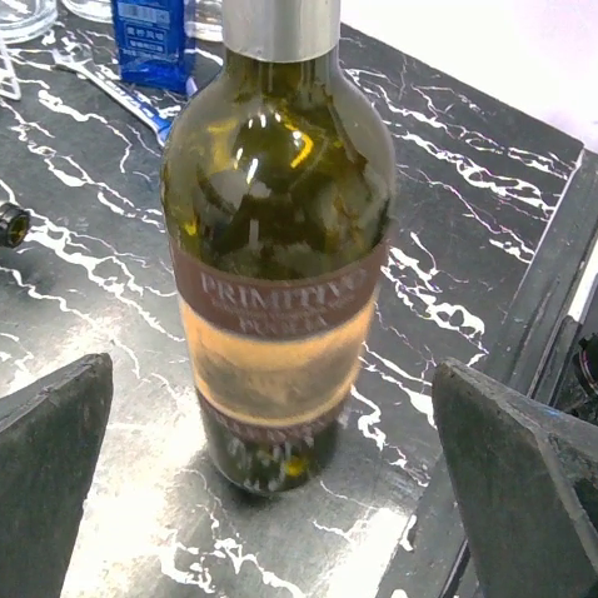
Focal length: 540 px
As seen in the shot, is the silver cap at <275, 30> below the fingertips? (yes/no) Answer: no
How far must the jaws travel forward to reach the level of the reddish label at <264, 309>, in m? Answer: 0.021 m
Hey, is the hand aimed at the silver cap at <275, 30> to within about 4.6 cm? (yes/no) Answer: no
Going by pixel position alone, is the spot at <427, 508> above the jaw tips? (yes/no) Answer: no
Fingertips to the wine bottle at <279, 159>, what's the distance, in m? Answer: 0.056 m
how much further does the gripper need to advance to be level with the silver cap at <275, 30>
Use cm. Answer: 4.7 cm
